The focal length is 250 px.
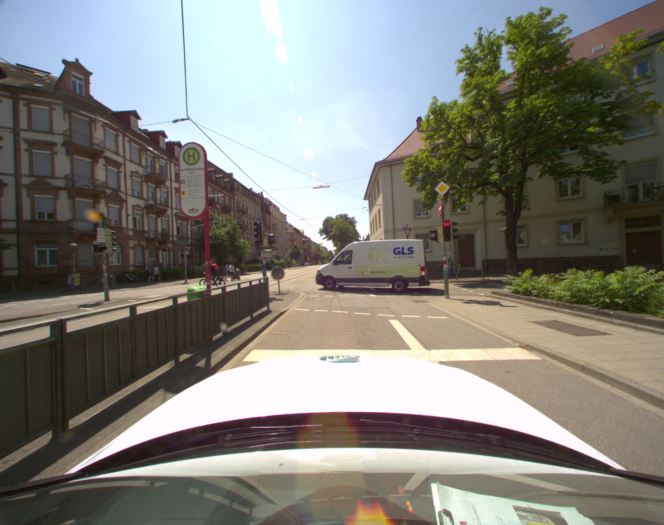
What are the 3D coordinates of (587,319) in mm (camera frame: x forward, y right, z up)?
(5591, 5642, -1302)

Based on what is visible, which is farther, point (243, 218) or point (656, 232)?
point (243, 218)

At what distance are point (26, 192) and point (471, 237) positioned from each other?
1433 inches

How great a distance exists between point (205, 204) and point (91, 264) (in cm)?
2630

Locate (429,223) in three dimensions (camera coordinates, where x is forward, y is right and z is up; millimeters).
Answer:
(21762, 8107, 3229)

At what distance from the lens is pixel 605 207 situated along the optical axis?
15.1 m

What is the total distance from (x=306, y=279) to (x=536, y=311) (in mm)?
17143

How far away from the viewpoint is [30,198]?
787 inches

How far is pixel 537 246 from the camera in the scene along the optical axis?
58.8 feet

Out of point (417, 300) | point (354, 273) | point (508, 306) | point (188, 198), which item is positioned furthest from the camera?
point (354, 273)

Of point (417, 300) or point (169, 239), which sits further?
point (169, 239)

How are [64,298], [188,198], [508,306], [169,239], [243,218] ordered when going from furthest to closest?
1. [243,218]
2. [169,239]
3. [64,298]
4. [508,306]
5. [188,198]

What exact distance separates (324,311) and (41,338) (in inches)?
258

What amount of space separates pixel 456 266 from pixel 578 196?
886cm

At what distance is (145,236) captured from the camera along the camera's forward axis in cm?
2797

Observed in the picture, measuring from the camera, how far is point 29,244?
65.3 ft

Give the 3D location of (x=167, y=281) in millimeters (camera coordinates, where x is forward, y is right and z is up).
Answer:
(26353, -17922, -2131)

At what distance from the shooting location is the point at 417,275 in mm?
11610

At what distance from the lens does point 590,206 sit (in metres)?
16.2

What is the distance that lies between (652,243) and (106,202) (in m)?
41.5

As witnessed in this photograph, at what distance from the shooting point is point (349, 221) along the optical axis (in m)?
64.4

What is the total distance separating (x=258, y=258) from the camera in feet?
199

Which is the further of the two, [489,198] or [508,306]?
[489,198]
